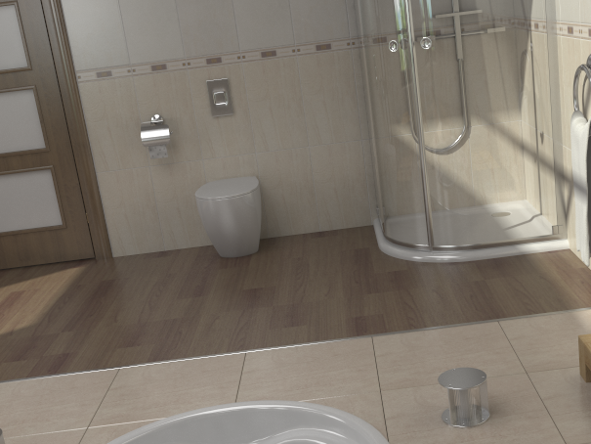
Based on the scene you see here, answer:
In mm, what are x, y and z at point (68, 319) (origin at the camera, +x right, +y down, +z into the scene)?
(-1059, 457, 4127)

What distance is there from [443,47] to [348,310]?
1274mm

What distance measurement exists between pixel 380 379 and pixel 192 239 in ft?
7.58

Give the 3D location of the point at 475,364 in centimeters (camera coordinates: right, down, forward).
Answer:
(63, 50, 300)

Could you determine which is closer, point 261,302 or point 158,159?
point 261,302

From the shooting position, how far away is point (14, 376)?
3.53 metres

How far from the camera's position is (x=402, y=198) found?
4.26m

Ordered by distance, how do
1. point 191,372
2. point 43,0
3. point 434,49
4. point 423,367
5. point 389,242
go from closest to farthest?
point 423,367 → point 191,372 → point 434,49 → point 389,242 → point 43,0

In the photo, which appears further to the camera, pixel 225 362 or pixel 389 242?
pixel 389 242

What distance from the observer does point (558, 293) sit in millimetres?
3545

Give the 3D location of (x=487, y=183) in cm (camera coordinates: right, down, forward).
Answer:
(91, -18, 407)

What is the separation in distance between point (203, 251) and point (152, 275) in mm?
412

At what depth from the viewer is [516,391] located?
2.76 m

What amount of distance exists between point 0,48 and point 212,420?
9.40ft

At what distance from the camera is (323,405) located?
9.27 ft

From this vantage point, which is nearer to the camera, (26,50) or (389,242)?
(389,242)

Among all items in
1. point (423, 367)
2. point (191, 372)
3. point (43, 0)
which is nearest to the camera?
point (423, 367)

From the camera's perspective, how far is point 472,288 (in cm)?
375

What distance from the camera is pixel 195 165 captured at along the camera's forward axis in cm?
497

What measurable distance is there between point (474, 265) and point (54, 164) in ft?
8.06

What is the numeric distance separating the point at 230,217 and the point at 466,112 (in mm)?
1346

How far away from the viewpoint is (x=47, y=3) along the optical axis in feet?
15.6

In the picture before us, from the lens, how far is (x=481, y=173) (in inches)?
160
